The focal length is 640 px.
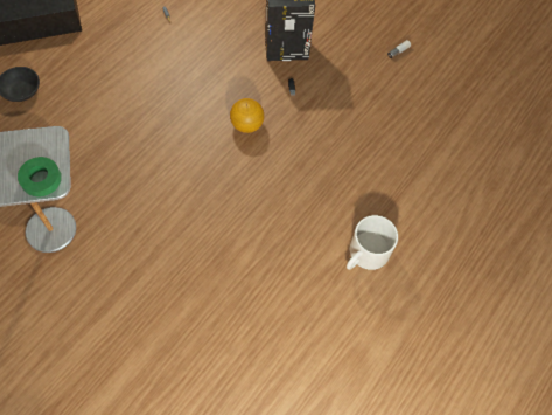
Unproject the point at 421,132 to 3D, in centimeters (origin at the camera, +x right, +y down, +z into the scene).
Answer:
(34.7, -17.7, 150.9)

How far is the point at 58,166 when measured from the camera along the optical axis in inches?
44.34

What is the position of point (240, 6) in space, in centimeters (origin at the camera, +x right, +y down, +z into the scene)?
(-9.0, -52.1, 166.1)

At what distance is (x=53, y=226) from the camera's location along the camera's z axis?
136.0 centimetres

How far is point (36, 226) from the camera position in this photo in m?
1.36

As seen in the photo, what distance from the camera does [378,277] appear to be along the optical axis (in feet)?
4.41

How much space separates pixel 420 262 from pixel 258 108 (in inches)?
19.42

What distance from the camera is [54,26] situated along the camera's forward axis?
5.130 feet

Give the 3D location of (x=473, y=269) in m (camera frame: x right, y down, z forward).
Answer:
(0.422, 0.132, 1.359)

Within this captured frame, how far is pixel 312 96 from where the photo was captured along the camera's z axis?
5.062 ft

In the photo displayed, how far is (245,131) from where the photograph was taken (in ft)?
4.78

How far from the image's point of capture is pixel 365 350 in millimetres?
1275

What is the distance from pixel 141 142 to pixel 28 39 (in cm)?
41.0

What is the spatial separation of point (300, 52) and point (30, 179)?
0.74 meters

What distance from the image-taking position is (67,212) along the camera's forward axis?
1375 millimetres
